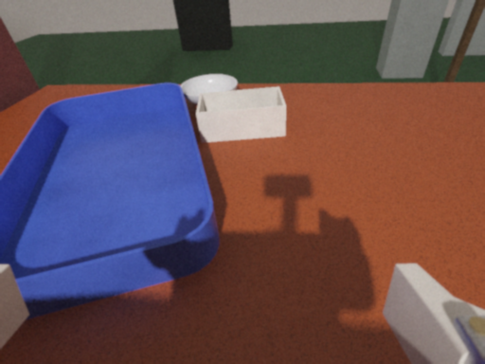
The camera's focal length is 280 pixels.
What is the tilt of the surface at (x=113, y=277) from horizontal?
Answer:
90 degrees
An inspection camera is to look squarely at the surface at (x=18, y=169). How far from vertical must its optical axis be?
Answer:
90 degrees
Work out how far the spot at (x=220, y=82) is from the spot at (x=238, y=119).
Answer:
17.6 centimeters
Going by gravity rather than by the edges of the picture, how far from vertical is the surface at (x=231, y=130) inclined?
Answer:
0 degrees
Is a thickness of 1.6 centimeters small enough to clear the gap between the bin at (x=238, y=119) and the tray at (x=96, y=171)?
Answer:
nope
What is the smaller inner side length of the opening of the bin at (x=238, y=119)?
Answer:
6.0 centimeters
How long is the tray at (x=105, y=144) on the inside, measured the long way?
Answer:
33.3 centimeters
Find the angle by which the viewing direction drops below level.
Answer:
40 degrees
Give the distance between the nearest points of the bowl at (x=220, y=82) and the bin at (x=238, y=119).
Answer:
2.0 centimeters
